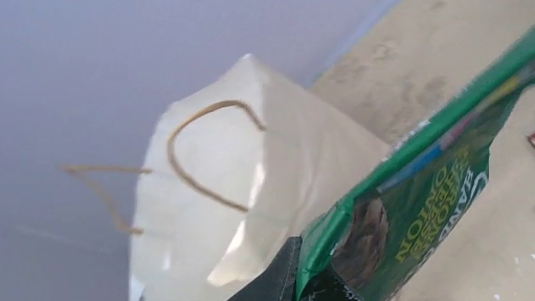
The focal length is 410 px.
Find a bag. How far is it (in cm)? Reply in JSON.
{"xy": [243, 202], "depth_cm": 35.6}
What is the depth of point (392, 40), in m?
0.736
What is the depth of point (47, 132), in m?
0.553
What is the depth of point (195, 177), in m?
0.462
